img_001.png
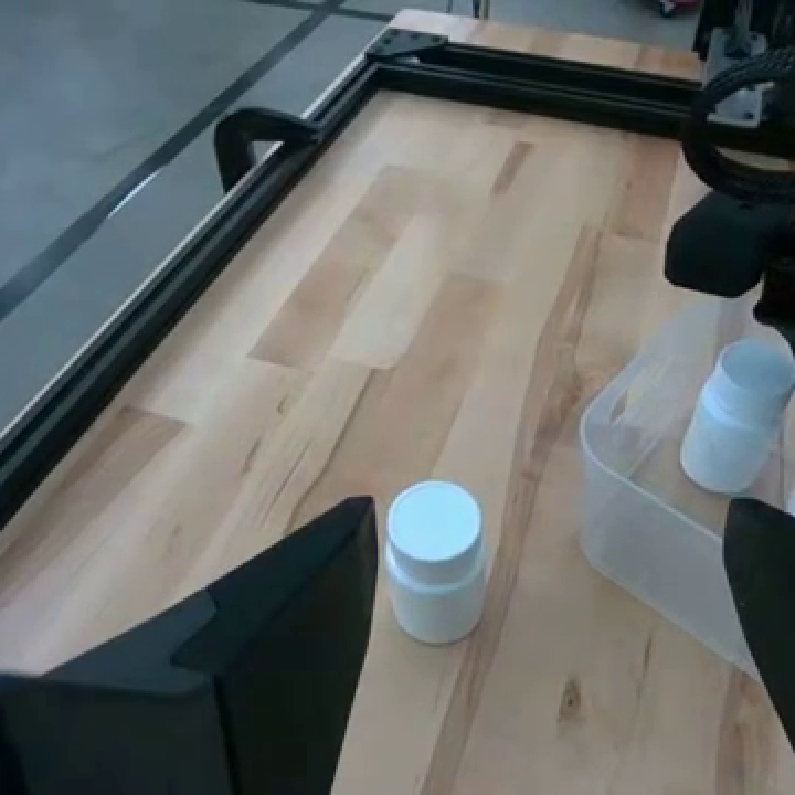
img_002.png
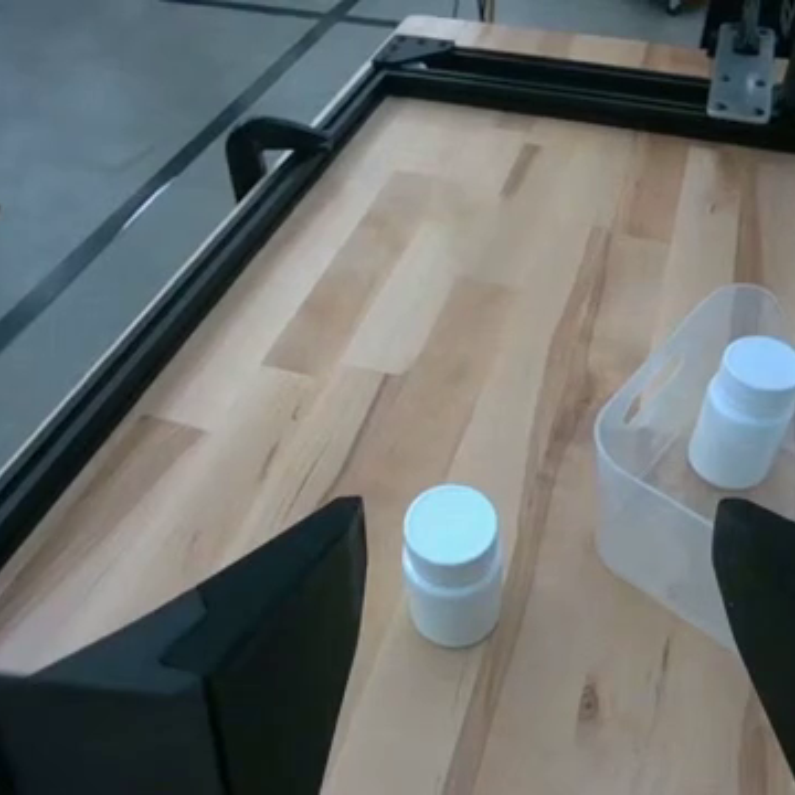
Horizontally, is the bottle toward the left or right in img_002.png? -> Right.
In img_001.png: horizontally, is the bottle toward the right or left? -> Right.
